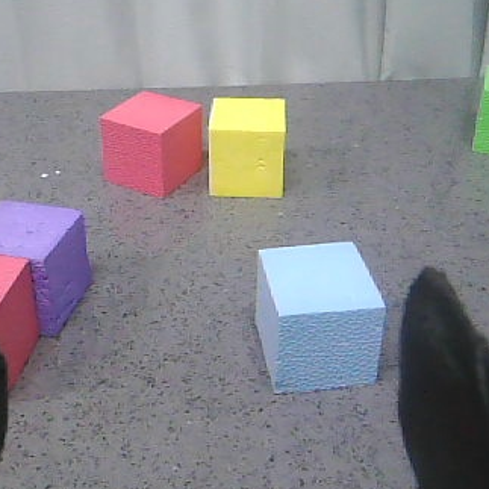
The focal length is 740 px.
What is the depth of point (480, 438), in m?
0.088
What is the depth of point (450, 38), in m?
0.788
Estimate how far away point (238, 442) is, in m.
0.395
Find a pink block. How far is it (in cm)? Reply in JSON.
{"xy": [152, 135], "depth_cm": 57.6}
